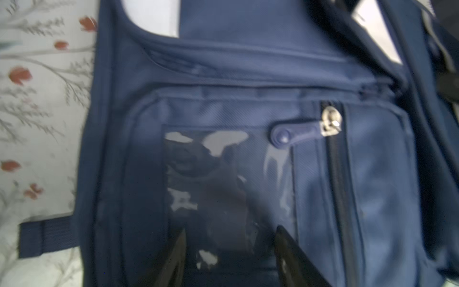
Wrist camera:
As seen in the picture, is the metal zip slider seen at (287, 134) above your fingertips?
Yes.
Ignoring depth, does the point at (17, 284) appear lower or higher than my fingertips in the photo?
Lower.
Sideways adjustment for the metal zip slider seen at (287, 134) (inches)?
1.3 inches to the right.
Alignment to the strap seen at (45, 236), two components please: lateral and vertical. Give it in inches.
5.9 inches to the left, 1.4 inches down.
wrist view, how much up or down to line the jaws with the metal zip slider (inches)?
2.0 inches up.
